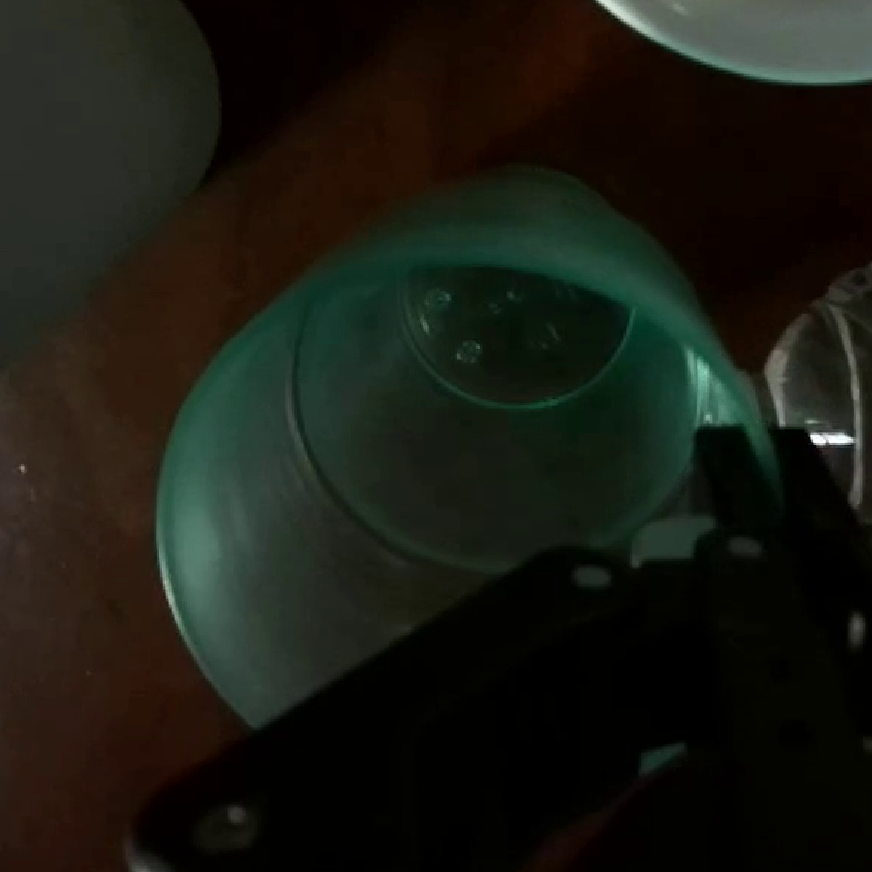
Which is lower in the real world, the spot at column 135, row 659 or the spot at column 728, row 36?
the spot at column 135, row 659
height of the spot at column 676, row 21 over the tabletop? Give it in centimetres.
about 6.2 cm
